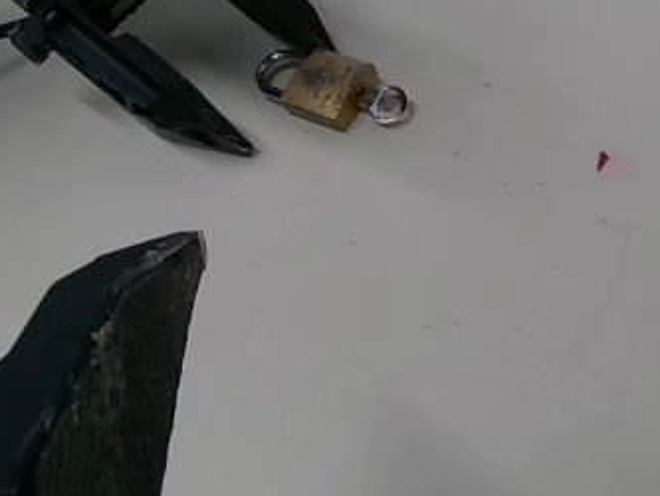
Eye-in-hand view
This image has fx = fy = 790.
| the spot at (74,435)-the padlock @ (330,86) closer to camera | The spot at (74,435) |
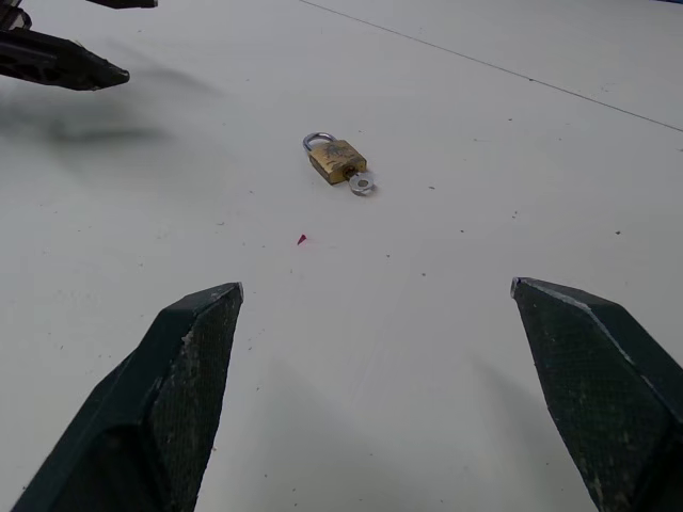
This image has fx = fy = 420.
| the key @ (361,185)-the spot at (456,51) closer to camera | The key @ (361,185) |
